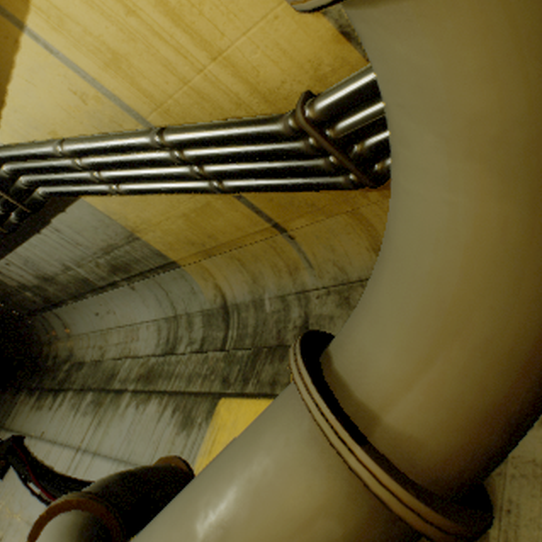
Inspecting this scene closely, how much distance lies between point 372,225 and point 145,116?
111 centimetres

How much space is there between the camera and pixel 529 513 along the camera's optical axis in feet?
5.43

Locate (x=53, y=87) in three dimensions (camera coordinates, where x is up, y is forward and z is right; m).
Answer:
(0.83, 2.33, -0.98)

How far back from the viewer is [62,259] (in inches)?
167

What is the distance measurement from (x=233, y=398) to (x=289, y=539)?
5.60ft

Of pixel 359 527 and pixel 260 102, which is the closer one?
pixel 359 527

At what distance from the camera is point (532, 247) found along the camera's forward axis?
3.45ft

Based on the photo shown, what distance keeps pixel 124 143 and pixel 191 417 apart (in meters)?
1.71

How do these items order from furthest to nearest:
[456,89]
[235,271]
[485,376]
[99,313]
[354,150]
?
[99,313] > [235,271] > [354,150] > [485,376] > [456,89]

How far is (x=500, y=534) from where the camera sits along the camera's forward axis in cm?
168

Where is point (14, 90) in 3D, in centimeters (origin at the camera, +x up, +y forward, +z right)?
(86, 245, -122)

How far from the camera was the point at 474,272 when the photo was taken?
1116 mm

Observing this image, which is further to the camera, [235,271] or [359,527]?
[235,271]

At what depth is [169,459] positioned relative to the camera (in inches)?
104

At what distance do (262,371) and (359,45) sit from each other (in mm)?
1858

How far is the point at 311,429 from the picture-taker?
139 cm

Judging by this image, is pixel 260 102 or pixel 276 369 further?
pixel 276 369

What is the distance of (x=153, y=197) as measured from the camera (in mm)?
2898

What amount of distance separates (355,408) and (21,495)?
168 inches

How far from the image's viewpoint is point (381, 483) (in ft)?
4.04

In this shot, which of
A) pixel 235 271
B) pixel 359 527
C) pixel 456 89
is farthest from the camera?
pixel 235 271

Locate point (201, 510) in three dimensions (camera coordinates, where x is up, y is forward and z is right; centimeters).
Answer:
(-63, 152, -19)

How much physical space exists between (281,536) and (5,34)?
2103 millimetres
